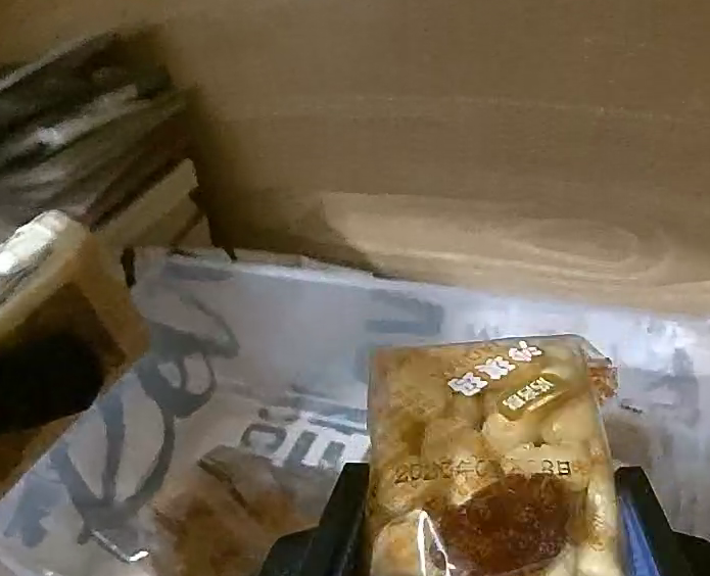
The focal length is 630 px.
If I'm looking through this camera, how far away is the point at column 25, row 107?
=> 296 mm.
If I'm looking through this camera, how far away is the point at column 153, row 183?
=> 333 mm.
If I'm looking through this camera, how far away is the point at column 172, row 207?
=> 350 mm.
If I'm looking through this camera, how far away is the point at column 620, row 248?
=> 286 mm.
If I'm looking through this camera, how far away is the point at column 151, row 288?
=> 284 mm.
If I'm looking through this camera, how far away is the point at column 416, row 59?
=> 281 mm.
